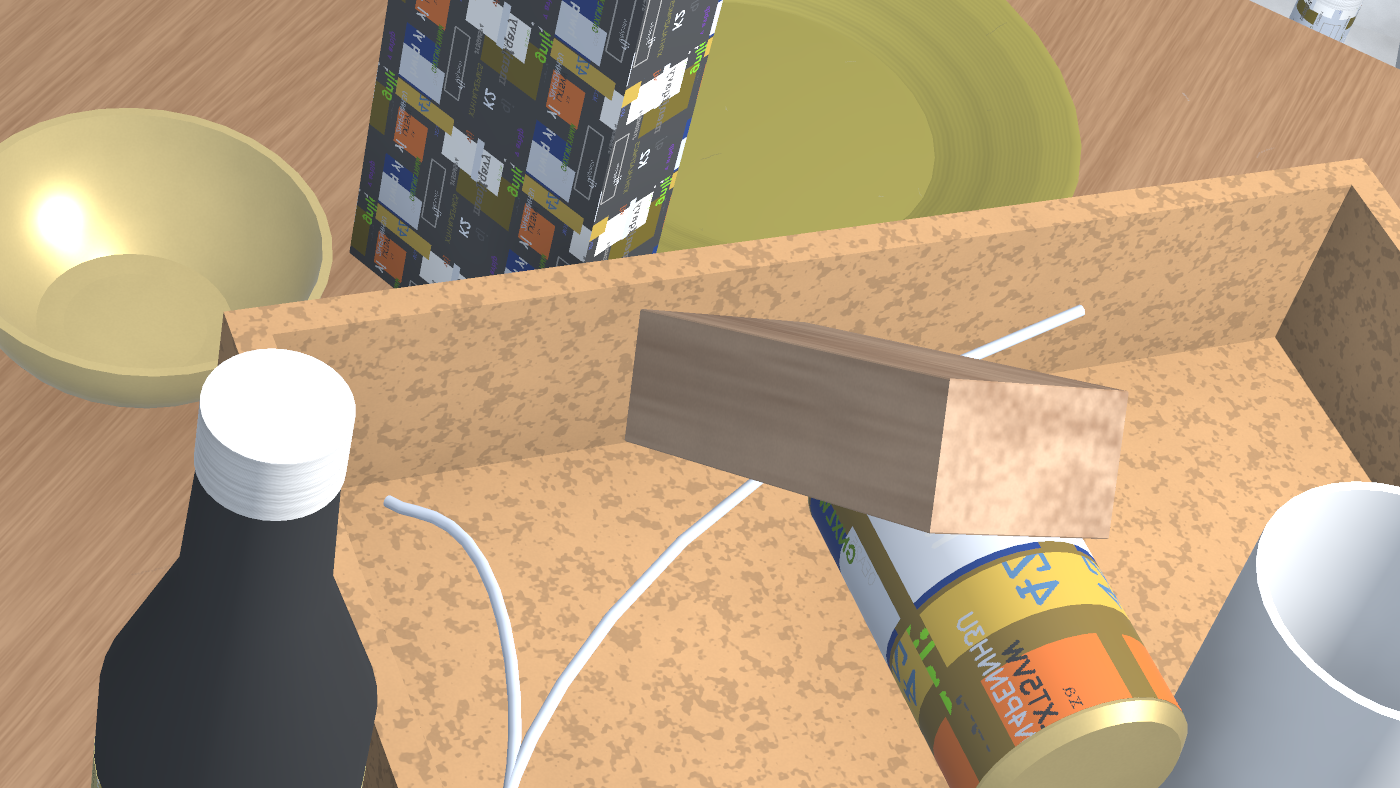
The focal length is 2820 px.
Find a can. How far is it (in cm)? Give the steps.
Location: (1009, 655)
Opposite edges: (898, 685), (1105, 580)
Size in the image = √((1105 − 898)² + (685 − 580)²) = 232 px
Real size ≈ 6.4 cm
Depth = focal length × real size ÷ size in the image = 2820 × 6.4 ÷ 232 = 77.8 cm
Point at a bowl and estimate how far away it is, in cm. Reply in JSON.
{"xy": [145, 249], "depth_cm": 87.9}
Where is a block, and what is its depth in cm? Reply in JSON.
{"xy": [880, 425], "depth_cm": 68.8}
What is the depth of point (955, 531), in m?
0.67
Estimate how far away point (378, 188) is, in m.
0.88
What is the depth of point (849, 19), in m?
1.03
